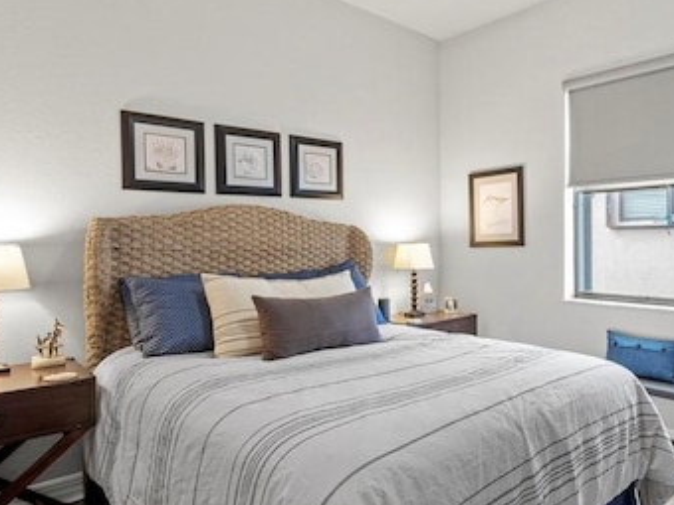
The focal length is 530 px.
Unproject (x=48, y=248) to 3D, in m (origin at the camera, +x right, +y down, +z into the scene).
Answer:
(-1.33, -0.02, 2.91)

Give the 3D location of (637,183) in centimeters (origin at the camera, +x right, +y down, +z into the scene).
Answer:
(189, -44, 304)

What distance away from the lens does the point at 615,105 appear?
3136 mm

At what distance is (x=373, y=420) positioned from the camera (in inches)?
59.0

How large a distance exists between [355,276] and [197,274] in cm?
91

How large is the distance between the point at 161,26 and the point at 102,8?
28cm

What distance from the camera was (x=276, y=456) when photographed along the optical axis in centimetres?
139

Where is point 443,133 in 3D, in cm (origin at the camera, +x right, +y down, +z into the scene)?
(92, -100, 441)

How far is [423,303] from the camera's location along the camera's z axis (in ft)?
13.7

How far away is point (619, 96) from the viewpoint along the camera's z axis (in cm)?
311

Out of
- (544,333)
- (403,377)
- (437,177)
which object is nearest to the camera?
(403,377)

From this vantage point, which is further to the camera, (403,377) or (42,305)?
(42,305)

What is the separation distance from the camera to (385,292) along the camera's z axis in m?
4.10

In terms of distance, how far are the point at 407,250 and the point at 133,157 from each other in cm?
181

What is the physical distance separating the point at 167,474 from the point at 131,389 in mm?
552

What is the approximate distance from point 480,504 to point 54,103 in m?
2.67

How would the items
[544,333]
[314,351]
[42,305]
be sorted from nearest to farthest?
[314,351] → [42,305] → [544,333]

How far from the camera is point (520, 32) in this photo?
12.2 feet

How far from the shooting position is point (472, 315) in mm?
3903

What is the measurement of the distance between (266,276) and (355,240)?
75cm

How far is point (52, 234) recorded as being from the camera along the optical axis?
291cm

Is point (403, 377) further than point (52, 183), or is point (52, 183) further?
point (52, 183)

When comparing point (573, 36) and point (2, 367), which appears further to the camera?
point (573, 36)
